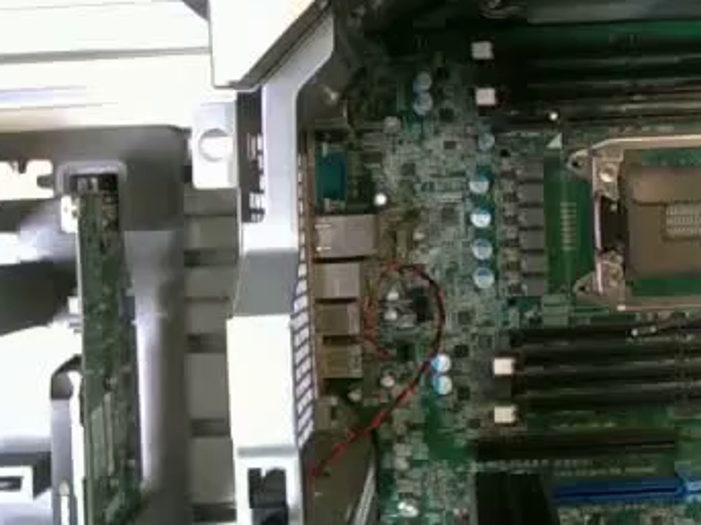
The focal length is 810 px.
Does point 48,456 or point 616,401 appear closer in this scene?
point 616,401

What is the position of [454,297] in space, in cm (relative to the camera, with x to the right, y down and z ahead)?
(4.7, 1.5, 36.1)

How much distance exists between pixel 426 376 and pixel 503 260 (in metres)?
0.062

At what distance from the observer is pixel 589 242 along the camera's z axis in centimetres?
35.2

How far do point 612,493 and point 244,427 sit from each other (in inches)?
7.88

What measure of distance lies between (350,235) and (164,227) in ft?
0.342

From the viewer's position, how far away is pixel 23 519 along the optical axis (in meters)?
0.398

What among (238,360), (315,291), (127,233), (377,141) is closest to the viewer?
(238,360)

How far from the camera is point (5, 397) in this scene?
1.303 feet

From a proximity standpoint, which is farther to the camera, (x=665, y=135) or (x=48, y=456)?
(x=48, y=456)

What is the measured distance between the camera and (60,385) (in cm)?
31.9

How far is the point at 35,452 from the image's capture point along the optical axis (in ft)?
1.291

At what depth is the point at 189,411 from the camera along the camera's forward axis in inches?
15.61

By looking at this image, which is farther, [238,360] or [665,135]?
[665,135]

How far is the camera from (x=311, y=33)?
22.6 cm

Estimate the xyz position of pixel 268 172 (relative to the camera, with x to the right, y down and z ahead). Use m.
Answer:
(-0.023, -0.026, 0.230)

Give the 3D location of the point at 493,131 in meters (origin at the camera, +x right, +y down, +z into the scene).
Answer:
(0.064, -0.059, 0.354)

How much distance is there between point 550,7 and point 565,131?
56 mm

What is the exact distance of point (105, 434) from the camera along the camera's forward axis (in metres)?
0.334

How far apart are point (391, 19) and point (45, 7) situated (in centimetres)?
17.9

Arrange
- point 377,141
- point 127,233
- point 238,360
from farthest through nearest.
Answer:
point 127,233 → point 377,141 → point 238,360

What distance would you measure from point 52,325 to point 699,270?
299mm

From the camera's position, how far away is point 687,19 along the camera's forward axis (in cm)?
34.1
